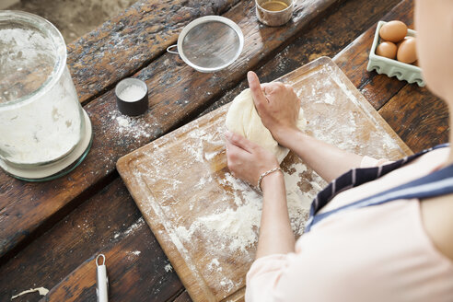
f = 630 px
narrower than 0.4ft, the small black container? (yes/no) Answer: Yes.
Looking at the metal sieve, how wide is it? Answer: 0.6ft.
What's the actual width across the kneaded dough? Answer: 0.5ft.
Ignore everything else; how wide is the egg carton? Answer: 0.4ft.
